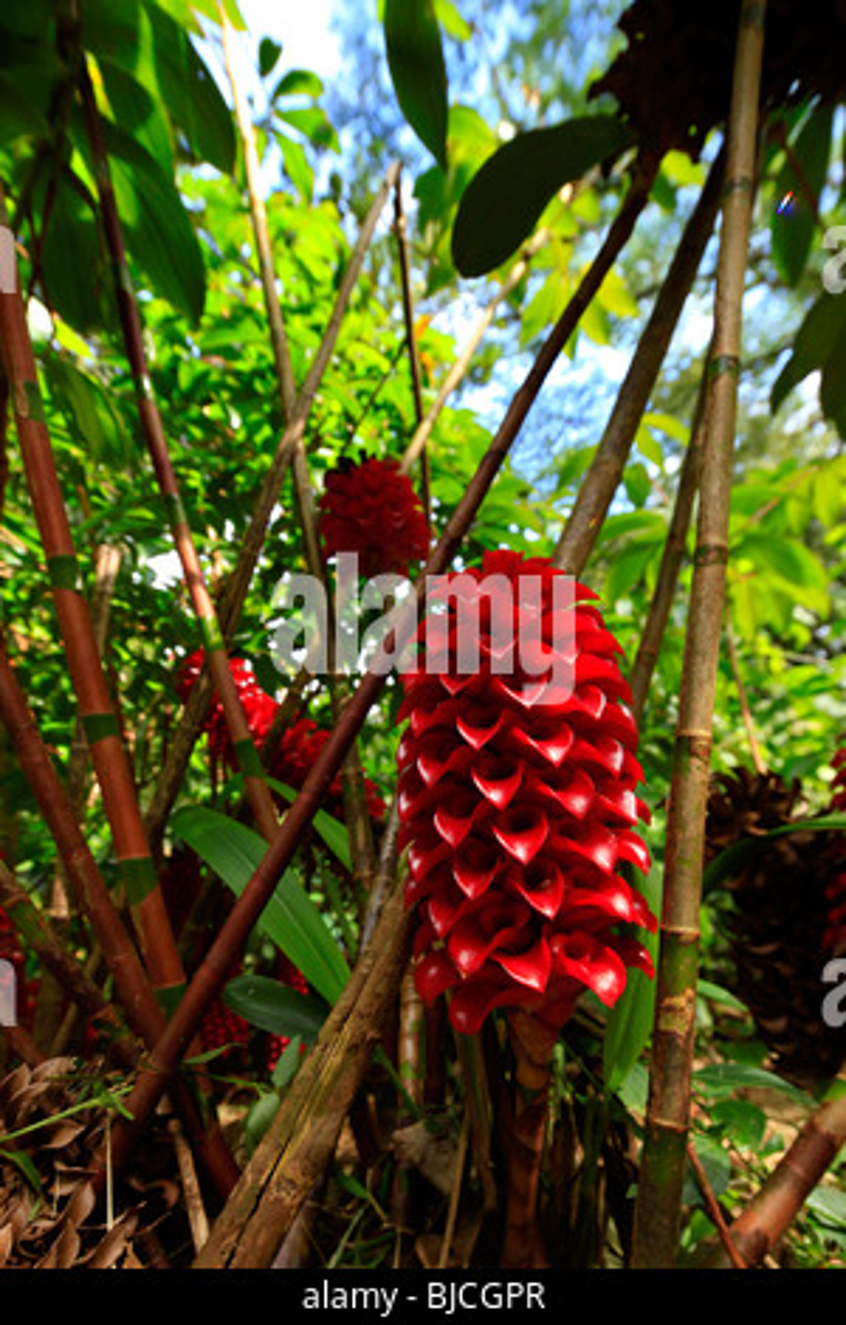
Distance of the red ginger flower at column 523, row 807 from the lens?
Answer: Its depth is about 38.7 centimeters.
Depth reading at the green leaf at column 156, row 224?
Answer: Depth: 69.2 centimeters.
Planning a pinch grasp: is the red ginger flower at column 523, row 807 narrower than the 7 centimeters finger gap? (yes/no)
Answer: no
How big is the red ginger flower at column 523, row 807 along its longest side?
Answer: 19.9 centimeters.
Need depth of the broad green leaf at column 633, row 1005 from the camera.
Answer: Looks like 43.6 centimeters.
